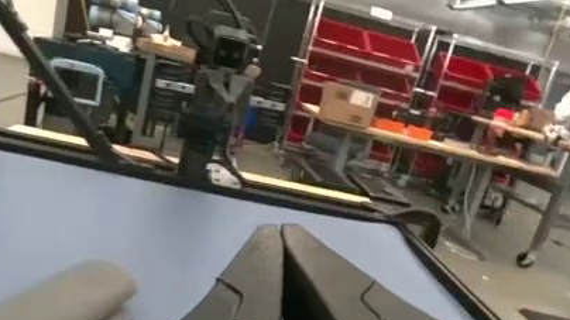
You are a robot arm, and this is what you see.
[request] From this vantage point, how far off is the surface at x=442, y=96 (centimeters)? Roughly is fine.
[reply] About 422 centimeters.
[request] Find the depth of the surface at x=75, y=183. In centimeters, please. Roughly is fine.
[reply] 64 centimeters or so.
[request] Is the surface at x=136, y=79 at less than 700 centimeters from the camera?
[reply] yes
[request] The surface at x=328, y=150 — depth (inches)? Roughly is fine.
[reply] It's about 145 inches away.
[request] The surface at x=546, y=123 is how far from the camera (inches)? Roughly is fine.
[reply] It's roughly 149 inches from the lens.
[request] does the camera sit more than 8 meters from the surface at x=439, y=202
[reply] no
